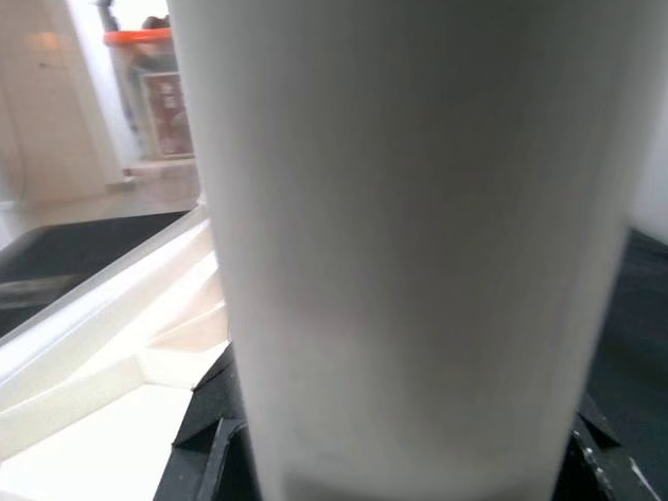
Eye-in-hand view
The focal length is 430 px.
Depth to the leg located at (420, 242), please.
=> About 45 mm.
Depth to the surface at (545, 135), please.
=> About 41 mm.
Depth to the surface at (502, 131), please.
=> About 40 mm.
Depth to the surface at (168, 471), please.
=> About 59 mm.
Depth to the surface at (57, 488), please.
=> About 212 mm.
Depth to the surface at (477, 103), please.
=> About 39 mm.
